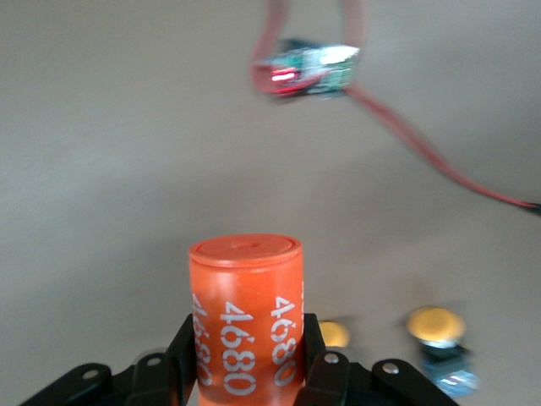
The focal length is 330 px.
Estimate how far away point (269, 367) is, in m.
0.12
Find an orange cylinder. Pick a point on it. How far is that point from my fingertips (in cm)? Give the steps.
Where the fingertips would meet: pixel (252, 330), depth ≈ 16.4 cm
Orange cylinder: pixel (245, 314), depth ≈ 11.5 cm
Ahead = object depth − fingertip depth = 11.5 − 16.4 = -4.9 cm
Right of the fingertips ≈ 0.1 cm
Down from the fingertips ≈ -2.5 cm
Straight-line distance = √(ahead² + right² + down²) = √((-4.9)² + 0.1² + (-2.5)²) = 5.5 cm
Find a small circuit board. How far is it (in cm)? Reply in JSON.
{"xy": [308, 68], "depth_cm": 24.1}
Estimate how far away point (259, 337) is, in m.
0.12
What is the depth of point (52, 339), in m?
0.31
